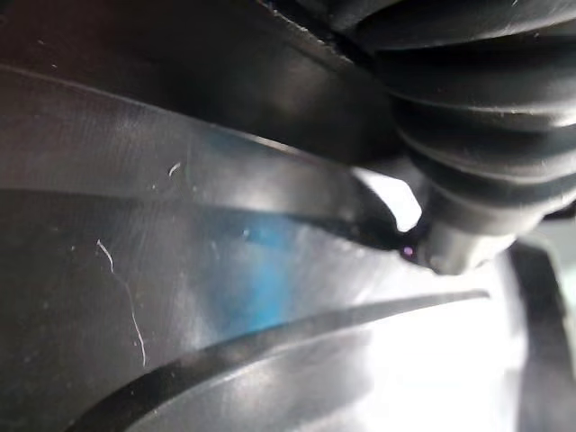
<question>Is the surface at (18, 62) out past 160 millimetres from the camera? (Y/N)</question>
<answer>N</answer>
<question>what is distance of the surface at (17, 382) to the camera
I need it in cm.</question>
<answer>Looks like 7.4 centimetres.</answer>
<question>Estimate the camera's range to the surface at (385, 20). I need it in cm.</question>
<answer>About 6.0 centimetres from the camera.</answer>
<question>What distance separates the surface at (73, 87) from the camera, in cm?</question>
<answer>I'd estimate 8.5 centimetres.</answer>
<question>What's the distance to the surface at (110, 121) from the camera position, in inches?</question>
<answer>Estimated at 3.6 inches.</answer>
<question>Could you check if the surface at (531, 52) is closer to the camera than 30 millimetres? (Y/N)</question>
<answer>N</answer>
